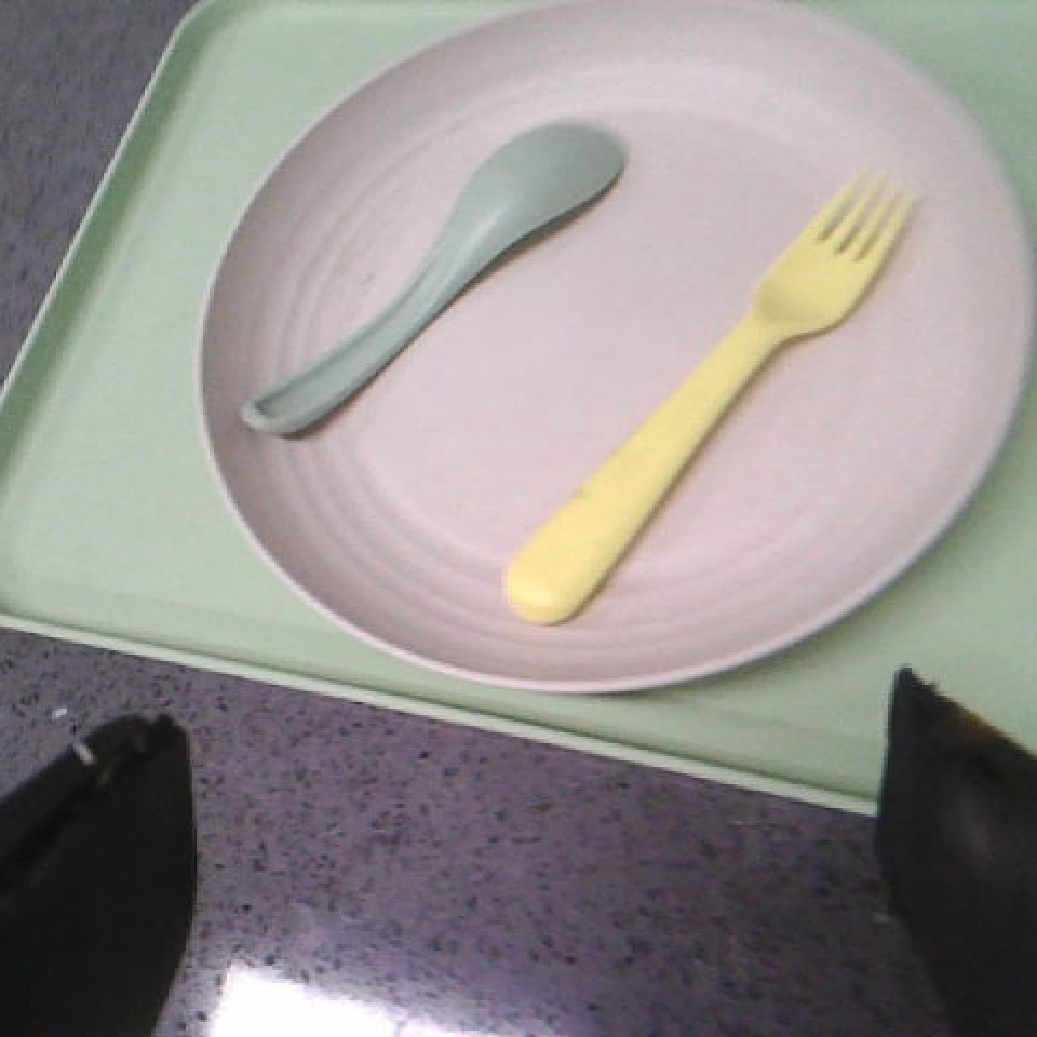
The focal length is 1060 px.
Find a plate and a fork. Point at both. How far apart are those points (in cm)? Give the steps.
Plate: at (746, 109), depth ≈ 32.4 cm
Fork: at (828, 268), depth ≈ 29.9 cm
Gap in the image plane ≈ 5.6 cm
Depth gap = 32.4 - 29.9 = 2.5 cm
Straight-line distance = sqrt(gap in the image plane^2 + depth gap^2) = sqrt(5.6^2 + 2.5^2) = 6.1 cm
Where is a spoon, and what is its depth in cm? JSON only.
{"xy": [554, 167], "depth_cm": 31.7}
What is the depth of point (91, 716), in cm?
29.8
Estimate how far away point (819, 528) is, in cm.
27.1
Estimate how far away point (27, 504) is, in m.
0.33
